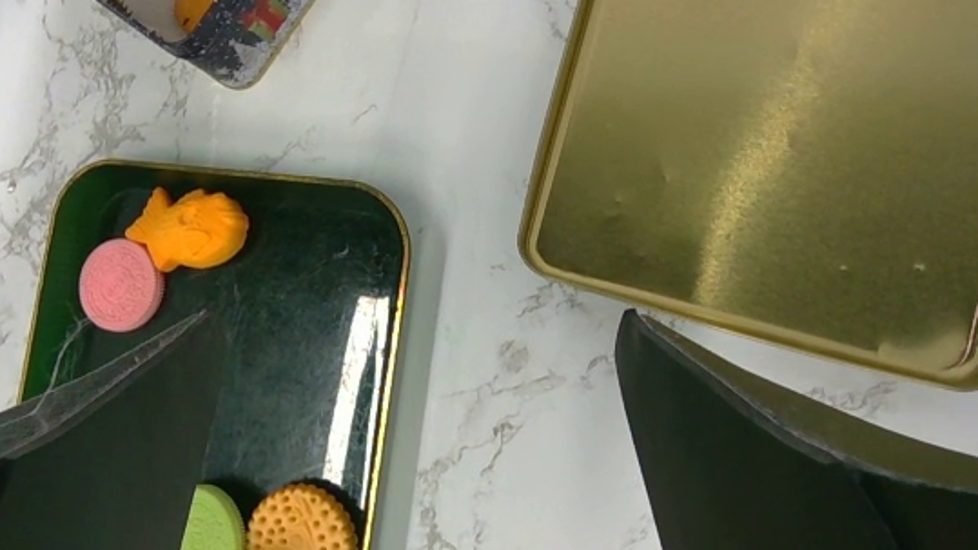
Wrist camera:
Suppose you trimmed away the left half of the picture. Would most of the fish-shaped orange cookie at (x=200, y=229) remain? no
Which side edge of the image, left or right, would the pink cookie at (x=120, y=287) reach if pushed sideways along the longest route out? right
